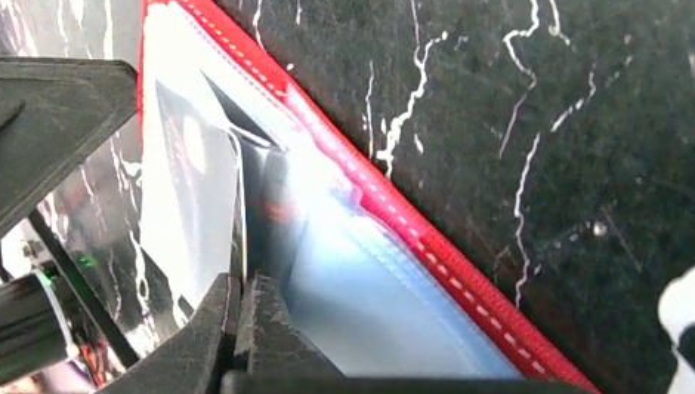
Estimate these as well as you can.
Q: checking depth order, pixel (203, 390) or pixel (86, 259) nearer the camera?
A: Pixel (203, 390).
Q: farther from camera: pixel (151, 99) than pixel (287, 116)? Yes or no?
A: Yes.
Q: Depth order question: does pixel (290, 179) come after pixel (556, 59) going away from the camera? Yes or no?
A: Yes.
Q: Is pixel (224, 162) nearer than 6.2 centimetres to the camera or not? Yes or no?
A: No.
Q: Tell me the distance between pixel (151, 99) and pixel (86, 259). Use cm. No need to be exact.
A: 21 centimetres.
